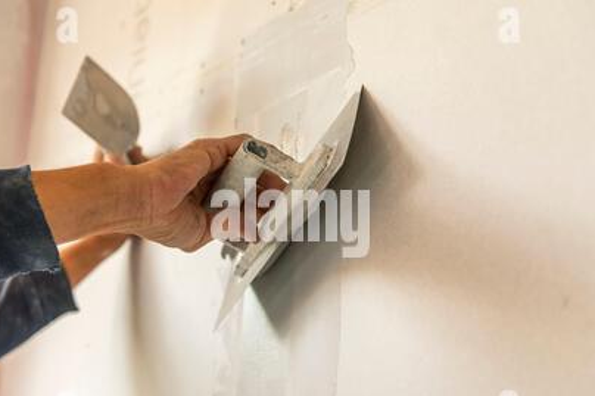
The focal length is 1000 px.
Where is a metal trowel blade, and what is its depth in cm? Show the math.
Pixel: (273, 249)
Edges: (214, 329), (358, 90)
Span in pixels = sqrt((358 - 214)^2 + (329 - 90)^2) = 279 px
Physical span ≈ 23.9 cm
Distance from the camera = focal length * physical span / span in pixels = 1000 * 23.9 / 279 = 85.7 cm
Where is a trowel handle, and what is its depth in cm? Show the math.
Pixel: (252, 168)
Edges: (203, 202), (284, 153)
Span in pixels = sqrt((284 - 203)^2 + (202 - 153)^2) = 95 px
Physical span ≈ 8.0 cm
Distance from the camera = focal length * physical span / span in pixels = 1000 * 8.0 / 95 = 84.2 cm
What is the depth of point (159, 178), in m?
0.87
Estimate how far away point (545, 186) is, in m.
0.73
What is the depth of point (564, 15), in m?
0.73
